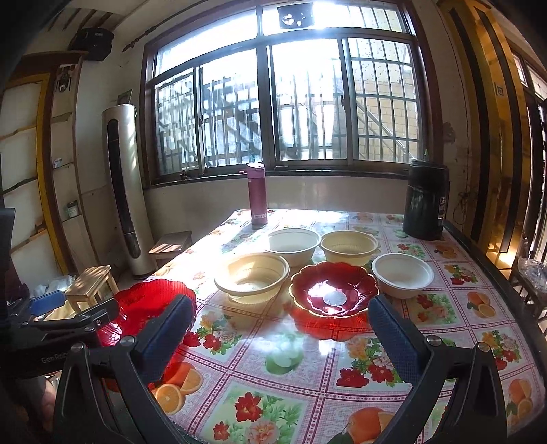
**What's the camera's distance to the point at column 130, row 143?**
Approximately 143.6 cm.

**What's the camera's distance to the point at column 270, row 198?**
Approximately 157.0 cm.

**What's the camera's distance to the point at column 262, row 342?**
Approximately 28.5 cm.

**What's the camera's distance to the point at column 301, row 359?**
Approximately 24.8 cm.

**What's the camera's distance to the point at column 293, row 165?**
Approximately 155.5 cm.

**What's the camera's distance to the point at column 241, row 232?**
Approximately 70.9 cm.

